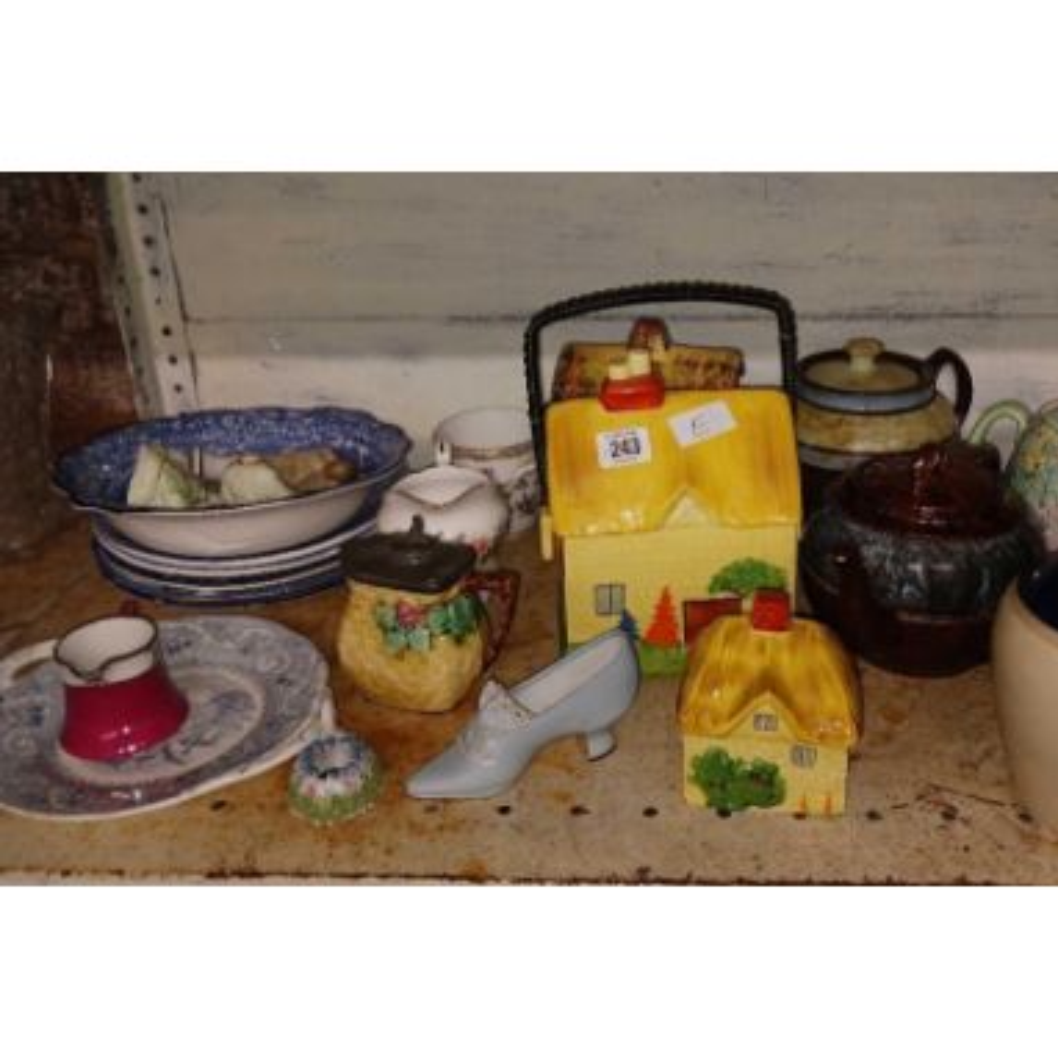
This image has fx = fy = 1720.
Question: What distance is the blue and white plate at [234, 563] from the camera at (cm)?
Answer: approx. 116.6 cm

Question: Next: overall length of the white bowl with blue rim at [228, 438]. (in cm)
Answer: approx. 24.4 cm

Question: For this image, determine the depth of the stacked plate at [225, 569]. (in cm)
Answer: approx. 116.6 cm

